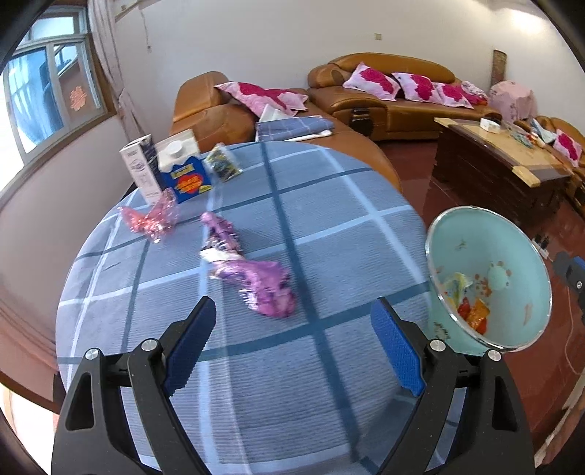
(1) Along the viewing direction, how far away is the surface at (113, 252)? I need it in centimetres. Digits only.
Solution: 29.7
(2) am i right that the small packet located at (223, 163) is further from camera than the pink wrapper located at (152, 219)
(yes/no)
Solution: yes
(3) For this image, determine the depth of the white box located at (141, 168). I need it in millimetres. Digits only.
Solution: 318
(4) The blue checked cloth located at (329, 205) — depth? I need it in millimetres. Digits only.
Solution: 287
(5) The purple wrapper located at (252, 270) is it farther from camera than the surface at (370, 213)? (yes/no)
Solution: no
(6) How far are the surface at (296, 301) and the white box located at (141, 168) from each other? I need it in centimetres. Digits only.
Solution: 34.7
